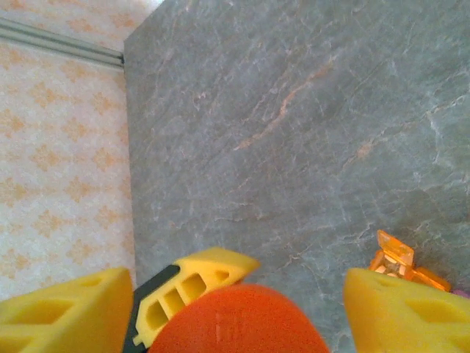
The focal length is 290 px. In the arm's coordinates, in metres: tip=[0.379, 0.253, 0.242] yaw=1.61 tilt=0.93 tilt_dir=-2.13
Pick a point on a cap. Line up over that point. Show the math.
Cap: at (239, 323)
Spot straight below the gripper: (239, 282)
Offset right in the picture ≈ 0.016 m
Offset up in the picture ≈ -0.003 m
Picture right, in the arm's axes = (cos(yaw), sin(yaw)) = (cos(1.61), sin(1.61)) = (-0.039, 0.999)
Picture up, in the arm's axes = (-sin(yaw), cos(yaw)) = (-0.999, -0.039)
Move = offset right · picture right + offset up · picture up = 0.016 · (-0.039, 0.999) + (-0.003) · (-0.999, -0.039) = (0.002, 0.016) m
Target = tip + move = (0.379, 0.253) + (0.002, 0.016) = (0.381, 0.269) m
Length of the move = √(0.002² + 0.016²) = 0.016 m
Lined up before moving (within 0.02 m)? 0.016 < 0.02, so yes
